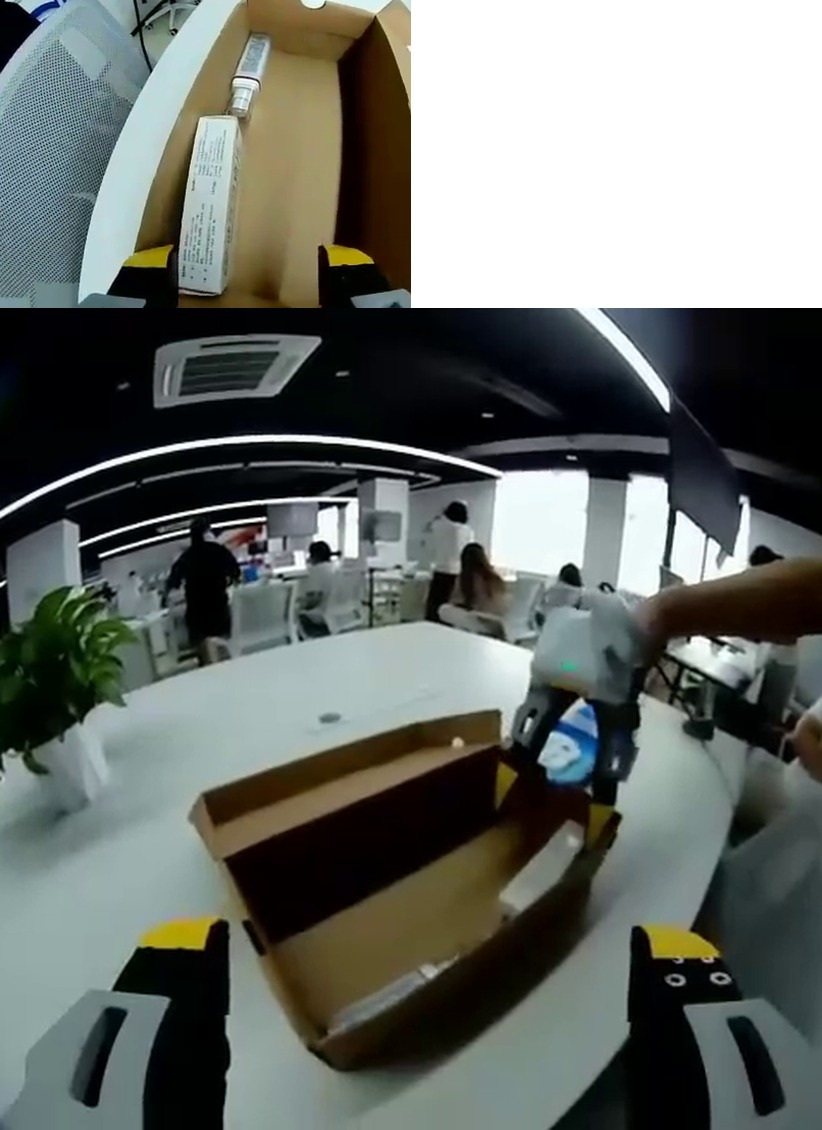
the small tube near (247,77) distance from lens	8.2 in.
range to the white carton near (210,204)	5.1 in.
the white carton near (210,204) ↔ the small tube near (247,77) distance	5.5 in.
measured distance the surface at (275,178) to the surface at (272,192)	0.5 in.
the surface at (306,26) distance from lens	7.8 in.
the surface at (323,234) distance from the surface at (298,20)	9.2 in.
distance from camera to the surface at (298,20)	7.8 in.
the surface at (323,234) depth estimate	6.2 in.
